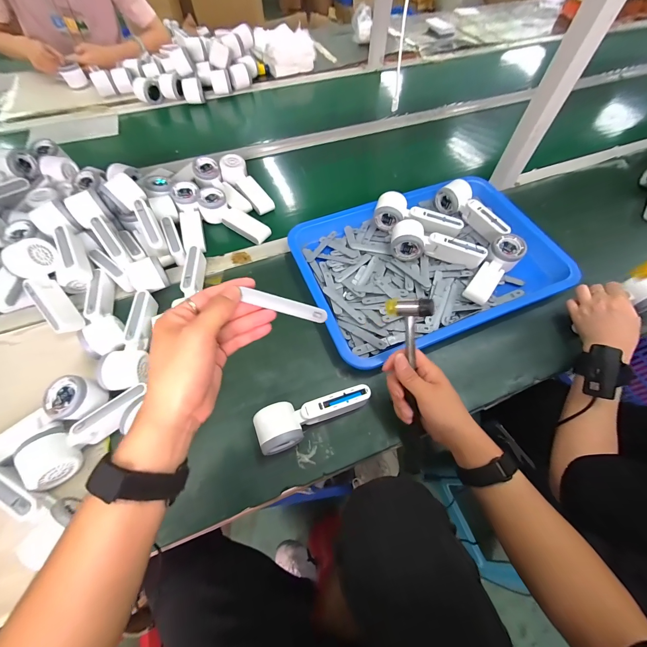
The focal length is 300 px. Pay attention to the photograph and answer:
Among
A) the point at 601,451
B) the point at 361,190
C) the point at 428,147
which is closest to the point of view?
the point at 601,451

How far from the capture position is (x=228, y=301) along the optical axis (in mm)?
267

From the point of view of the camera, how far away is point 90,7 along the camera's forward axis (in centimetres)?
105.4

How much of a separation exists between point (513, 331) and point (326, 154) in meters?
1.416

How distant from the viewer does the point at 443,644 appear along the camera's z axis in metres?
0.331

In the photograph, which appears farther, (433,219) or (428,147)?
(428,147)

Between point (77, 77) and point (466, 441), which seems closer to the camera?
point (466, 441)

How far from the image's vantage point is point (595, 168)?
785 millimetres

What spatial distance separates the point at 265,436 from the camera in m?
0.398

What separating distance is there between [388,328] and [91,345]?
1.540ft

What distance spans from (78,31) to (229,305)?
157.7 cm

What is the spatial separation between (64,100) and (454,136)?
1479mm

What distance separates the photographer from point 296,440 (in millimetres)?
404

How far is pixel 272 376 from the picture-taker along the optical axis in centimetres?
49.0

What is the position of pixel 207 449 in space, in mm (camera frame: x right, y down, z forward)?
(-168, 183, 429)

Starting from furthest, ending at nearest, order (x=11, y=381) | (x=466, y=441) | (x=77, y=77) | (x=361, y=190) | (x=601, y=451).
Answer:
(x=361, y=190) > (x=77, y=77) > (x=11, y=381) > (x=601, y=451) > (x=466, y=441)

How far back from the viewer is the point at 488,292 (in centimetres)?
50.5

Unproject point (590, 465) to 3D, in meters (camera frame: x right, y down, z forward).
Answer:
(0.383, 0.204, 0.424)

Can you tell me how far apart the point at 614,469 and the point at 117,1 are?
1.834m

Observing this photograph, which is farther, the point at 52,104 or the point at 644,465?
the point at 52,104

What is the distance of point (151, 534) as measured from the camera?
0.794ft

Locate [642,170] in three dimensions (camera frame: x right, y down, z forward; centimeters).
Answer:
(78.7, -37.6, 72.9)

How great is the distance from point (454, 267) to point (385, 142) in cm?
115.1
